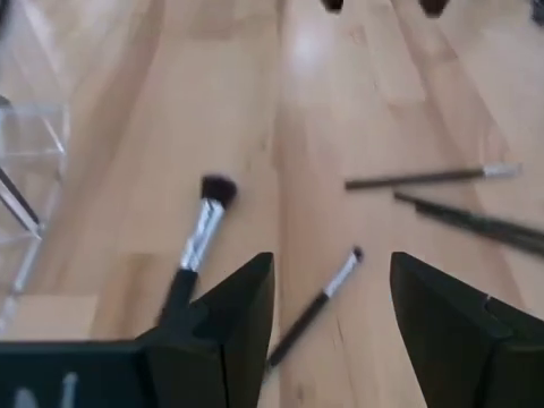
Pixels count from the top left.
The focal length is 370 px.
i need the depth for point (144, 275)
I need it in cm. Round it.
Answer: 20 centimeters
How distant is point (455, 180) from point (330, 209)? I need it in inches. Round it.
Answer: 4 inches
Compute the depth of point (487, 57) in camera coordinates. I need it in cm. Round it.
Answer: 36 centimeters
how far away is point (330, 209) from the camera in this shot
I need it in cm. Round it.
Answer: 23 centimeters
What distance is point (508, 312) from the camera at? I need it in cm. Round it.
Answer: 6 centimeters
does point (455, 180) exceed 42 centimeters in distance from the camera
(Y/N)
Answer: N
